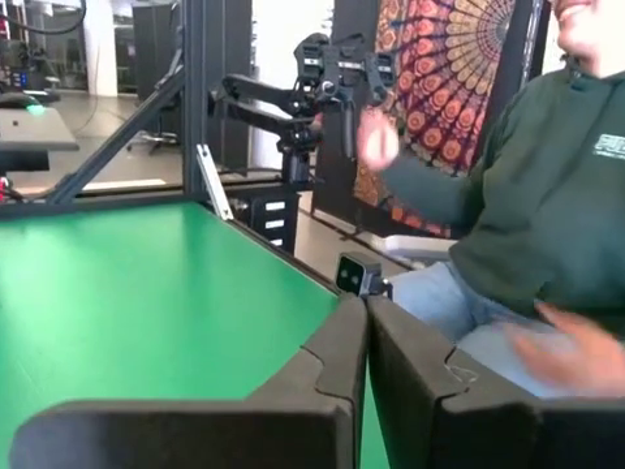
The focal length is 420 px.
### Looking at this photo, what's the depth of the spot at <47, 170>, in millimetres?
896 mm

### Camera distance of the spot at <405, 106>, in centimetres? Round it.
228 cm

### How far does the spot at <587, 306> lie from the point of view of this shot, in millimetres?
524 mm

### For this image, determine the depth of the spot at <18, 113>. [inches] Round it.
45 in

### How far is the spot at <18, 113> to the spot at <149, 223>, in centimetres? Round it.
79 cm

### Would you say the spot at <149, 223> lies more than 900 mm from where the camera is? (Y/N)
N

